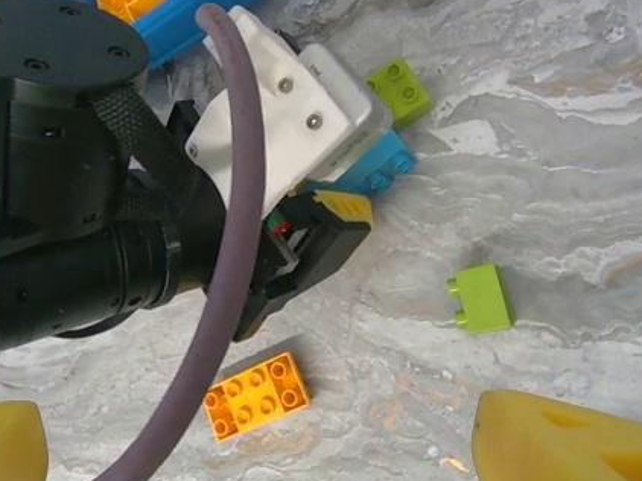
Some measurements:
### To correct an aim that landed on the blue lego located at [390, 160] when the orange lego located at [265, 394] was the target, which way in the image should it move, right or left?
left

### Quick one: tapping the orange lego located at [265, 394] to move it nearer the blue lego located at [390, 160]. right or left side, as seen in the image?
left

